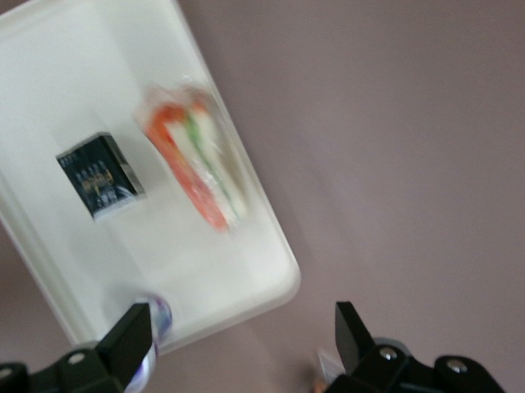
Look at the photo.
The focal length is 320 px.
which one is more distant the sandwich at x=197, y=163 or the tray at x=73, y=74 Probably the tray.
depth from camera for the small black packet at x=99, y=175 Looks like 30.5 cm.
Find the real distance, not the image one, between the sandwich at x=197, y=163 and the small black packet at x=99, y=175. Around 10.9 cm, point to point.
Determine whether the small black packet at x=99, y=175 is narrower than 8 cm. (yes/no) yes
